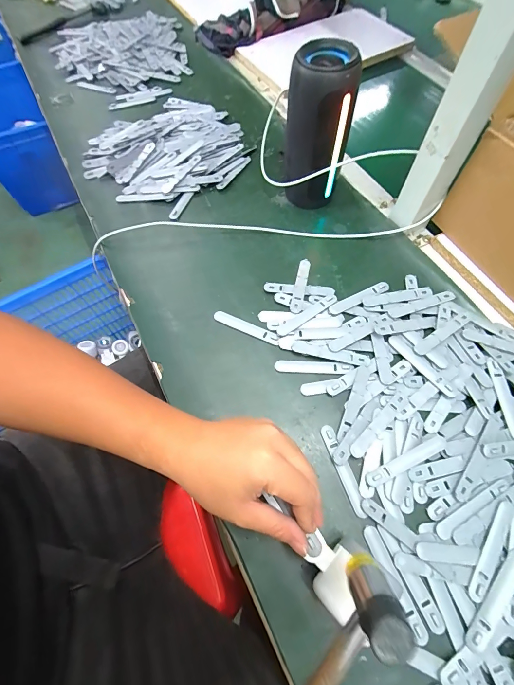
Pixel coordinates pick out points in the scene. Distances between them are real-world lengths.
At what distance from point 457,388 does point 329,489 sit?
18.7 centimetres

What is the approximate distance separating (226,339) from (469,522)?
32.2 cm

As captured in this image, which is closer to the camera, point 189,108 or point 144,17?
point 189,108

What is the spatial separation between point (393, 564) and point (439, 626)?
0.057 m

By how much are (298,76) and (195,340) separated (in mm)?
334

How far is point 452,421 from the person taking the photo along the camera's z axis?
35.6 cm

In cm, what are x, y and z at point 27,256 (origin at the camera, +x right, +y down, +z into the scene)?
(-111.1, -41.6, 153.0)

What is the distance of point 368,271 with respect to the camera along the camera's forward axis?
44.6 centimetres

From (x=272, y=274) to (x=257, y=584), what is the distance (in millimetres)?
357

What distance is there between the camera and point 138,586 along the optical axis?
35.1cm

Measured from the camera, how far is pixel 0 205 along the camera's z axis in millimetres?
1512

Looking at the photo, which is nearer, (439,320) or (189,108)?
(439,320)

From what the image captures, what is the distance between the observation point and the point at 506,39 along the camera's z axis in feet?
0.902

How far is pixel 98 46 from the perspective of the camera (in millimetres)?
710

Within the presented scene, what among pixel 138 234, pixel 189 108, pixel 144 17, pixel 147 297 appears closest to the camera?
pixel 147 297

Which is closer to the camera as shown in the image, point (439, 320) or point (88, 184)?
point (439, 320)

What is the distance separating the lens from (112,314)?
1102 mm

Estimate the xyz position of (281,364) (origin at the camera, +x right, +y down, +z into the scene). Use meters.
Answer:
(0.030, 0.028, 0.393)

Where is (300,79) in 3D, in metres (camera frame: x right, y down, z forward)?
(0.050, -0.304, 0.366)

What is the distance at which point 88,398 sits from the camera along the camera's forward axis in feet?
0.872

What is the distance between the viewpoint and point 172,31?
0.759m

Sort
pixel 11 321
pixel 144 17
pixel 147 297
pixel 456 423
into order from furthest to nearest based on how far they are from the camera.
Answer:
pixel 144 17, pixel 147 297, pixel 456 423, pixel 11 321

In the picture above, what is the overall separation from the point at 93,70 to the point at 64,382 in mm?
771
